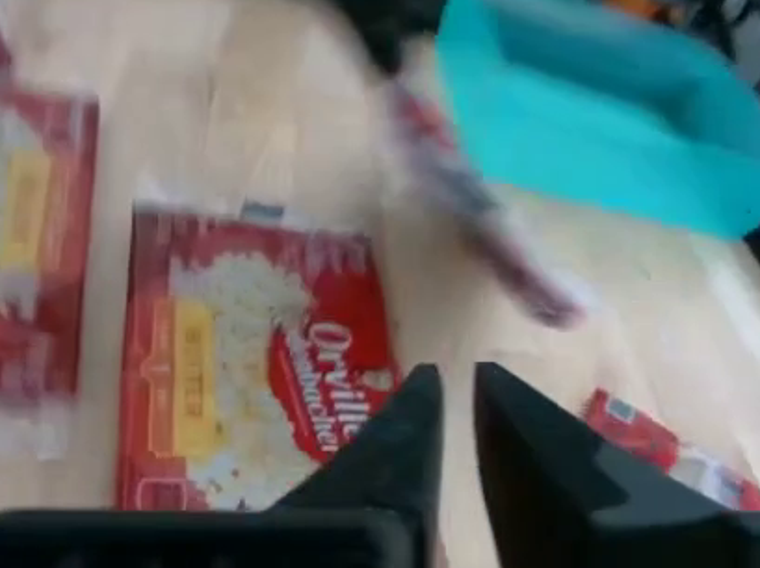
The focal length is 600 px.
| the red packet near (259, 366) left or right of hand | left |
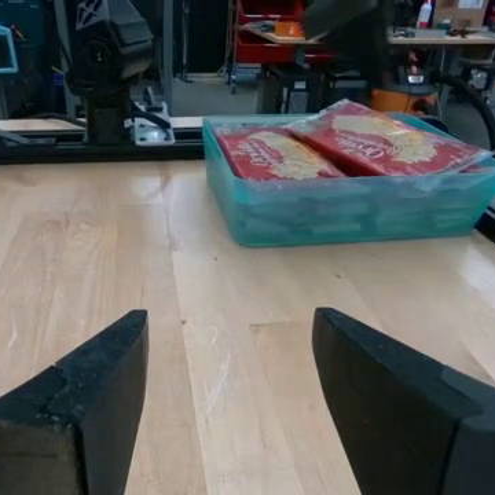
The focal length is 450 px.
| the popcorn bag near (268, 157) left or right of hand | right |
